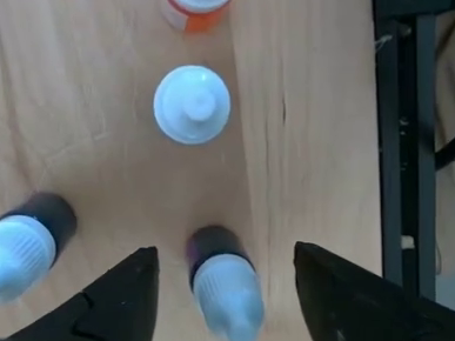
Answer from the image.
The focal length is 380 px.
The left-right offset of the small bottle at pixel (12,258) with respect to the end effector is 4.8 centimeters to the left.
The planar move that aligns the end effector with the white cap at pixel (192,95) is 0.9 centimeters to the left and 4.7 centimeters up.
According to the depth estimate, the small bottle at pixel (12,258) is 8.1 centimeters from the camera.
